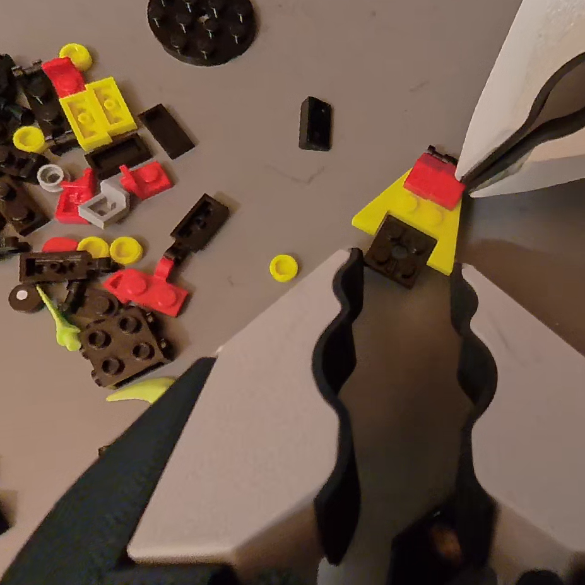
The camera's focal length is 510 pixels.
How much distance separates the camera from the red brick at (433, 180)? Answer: 5.5 inches
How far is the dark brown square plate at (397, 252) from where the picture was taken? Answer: 5.6 inches
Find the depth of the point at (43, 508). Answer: 5.7 inches
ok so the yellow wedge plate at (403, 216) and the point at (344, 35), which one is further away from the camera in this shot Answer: The point at (344, 35)
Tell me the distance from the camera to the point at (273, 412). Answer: 3.4 inches
